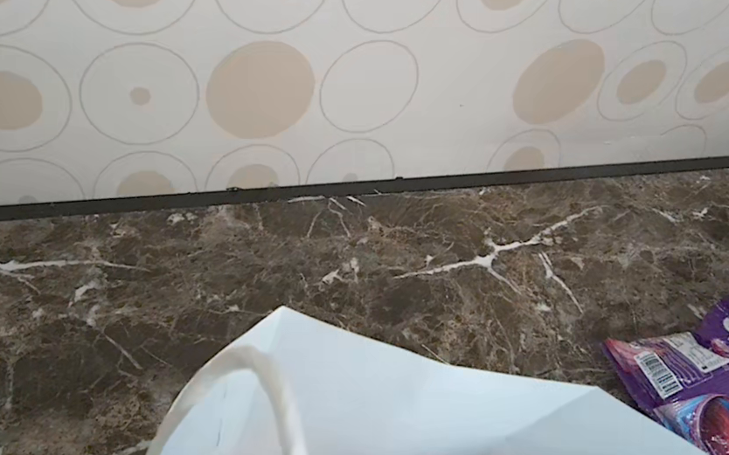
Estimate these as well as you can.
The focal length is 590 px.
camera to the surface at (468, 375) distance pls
approx. 22.4 centimeters
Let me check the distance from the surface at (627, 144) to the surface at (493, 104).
approx. 22.9 centimeters
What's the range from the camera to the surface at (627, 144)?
approx. 78.4 centimeters
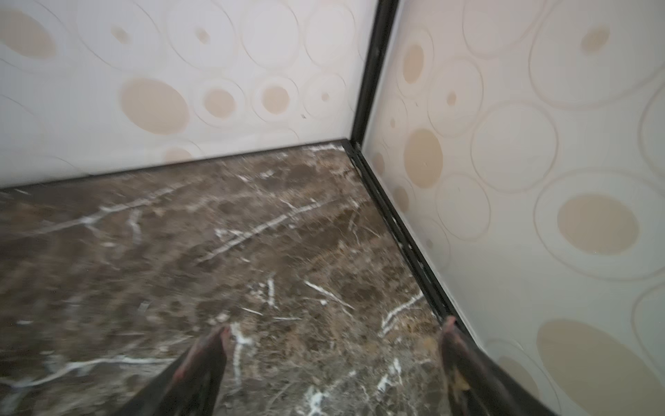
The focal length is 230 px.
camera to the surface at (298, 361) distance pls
approx. 30.6 centimeters
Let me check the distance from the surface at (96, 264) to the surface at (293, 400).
approx. 34.7 centimeters
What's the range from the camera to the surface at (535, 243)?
approx. 28.6 centimeters
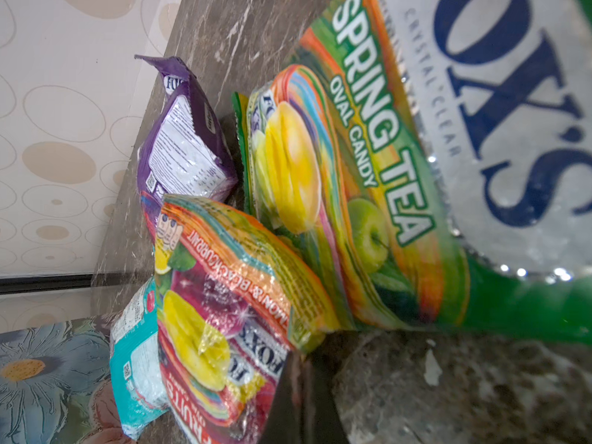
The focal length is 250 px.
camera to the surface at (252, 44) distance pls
approx. 19.6 centimeters
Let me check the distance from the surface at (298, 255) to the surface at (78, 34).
approx. 48.5 centimeters
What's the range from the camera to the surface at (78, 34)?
approx. 36.7 centimeters
